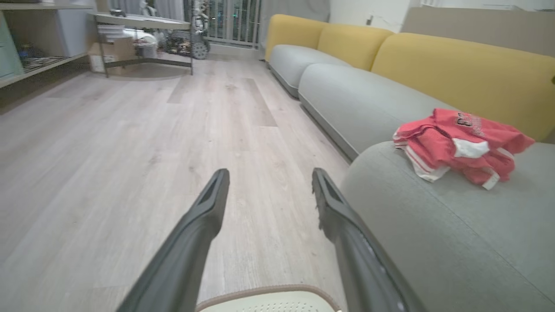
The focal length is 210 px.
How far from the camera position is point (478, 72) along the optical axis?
1018 millimetres

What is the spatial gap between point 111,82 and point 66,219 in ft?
4.785

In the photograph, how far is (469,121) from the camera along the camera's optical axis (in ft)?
1.480

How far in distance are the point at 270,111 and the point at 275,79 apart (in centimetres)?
101.3

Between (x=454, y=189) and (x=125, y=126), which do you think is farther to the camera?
(x=125, y=126)

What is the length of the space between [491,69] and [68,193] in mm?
1873

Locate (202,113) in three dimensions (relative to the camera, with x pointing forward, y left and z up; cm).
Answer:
(142.5, 48.9, 23.5)

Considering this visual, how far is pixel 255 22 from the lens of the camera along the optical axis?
3547mm

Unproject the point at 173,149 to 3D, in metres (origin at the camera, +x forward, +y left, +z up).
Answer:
(1.026, 0.497, -0.006)

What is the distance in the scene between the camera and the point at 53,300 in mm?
449

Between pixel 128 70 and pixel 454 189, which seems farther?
pixel 128 70

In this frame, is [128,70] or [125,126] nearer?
[125,126]

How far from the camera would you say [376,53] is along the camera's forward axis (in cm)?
180.2

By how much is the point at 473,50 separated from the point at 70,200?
6.317 ft

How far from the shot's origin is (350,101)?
43.69 inches

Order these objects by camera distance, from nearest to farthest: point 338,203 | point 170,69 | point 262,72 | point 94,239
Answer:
point 338,203
point 94,239
point 170,69
point 262,72

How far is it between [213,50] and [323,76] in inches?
108.30

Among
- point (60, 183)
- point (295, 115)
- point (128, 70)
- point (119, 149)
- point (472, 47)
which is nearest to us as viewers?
point (60, 183)

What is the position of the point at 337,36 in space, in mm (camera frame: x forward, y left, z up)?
(2324, -695, 1243)

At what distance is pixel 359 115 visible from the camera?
1025 millimetres

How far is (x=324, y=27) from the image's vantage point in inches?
105.60

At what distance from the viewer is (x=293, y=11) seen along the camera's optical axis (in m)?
3.219

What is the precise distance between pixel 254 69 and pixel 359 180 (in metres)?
2.551
